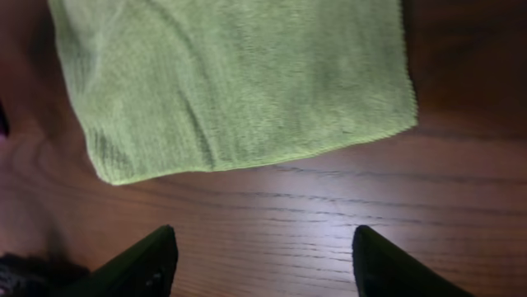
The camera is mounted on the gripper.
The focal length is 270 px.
To line the gripper up with the green cloth seen at [220, 85] in its own frame, it must move 3.1 centimeters up.
The remaining forward travel before the fingers are even with the green cloth seen at [220, 85] is 12.6 centimeters.
The lateral offset of the green cloth seen at [220, 85] from the gripper fingertips is 3.1 centimeters to the left.
